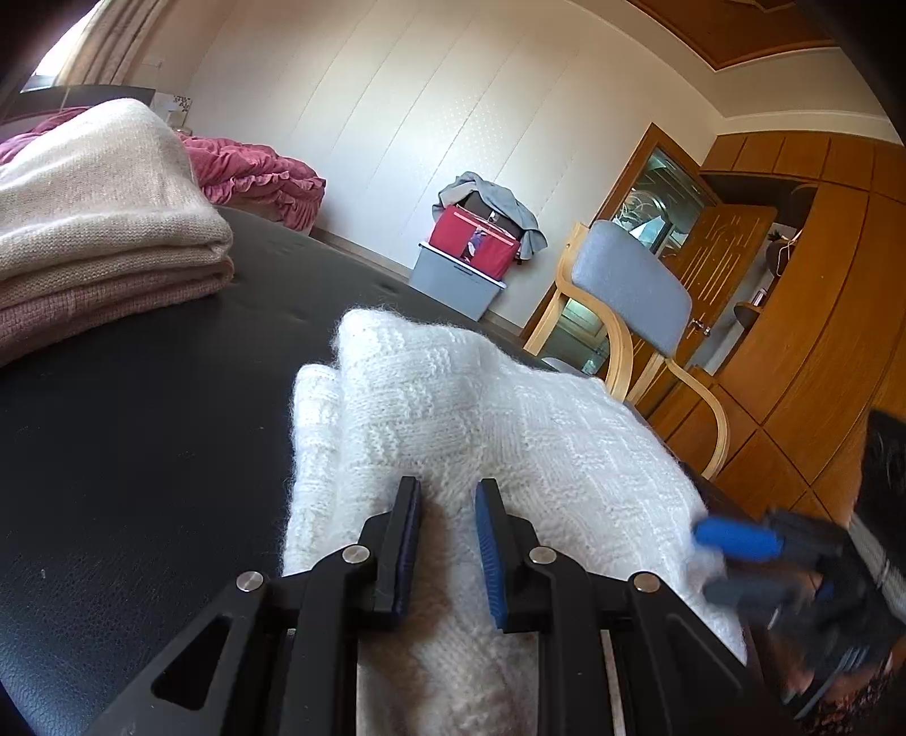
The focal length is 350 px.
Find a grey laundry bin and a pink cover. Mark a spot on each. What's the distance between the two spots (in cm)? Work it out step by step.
Grey laundry bin: at (441, 277), depth: about 203.3 cm
Pink cover: at (243, 172), depth: about 85.2 cm
Difference across the image: about 65.9 cm
Depth difference = 203.3 - 85.2 = 118.1 cm
Distance = sqrt(difference across the image^2 + depth difference^2) = sqrt(65.9^2 + 118.1^2) = 135.2 cm
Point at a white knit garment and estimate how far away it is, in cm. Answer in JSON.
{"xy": [429, 402], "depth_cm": 14.3}
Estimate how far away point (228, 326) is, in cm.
20.3
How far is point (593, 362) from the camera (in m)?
3.090
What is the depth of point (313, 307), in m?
0.283
